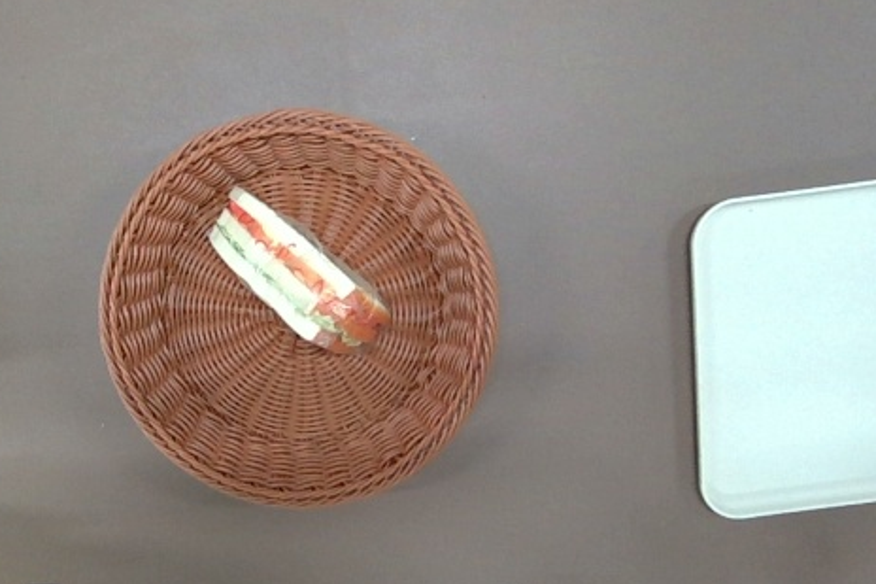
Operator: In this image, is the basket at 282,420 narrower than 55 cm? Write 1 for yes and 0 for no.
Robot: 1
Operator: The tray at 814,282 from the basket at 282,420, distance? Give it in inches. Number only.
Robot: 17.4
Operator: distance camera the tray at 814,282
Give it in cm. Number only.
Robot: 58.4
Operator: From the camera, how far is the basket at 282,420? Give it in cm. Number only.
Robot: 59.8
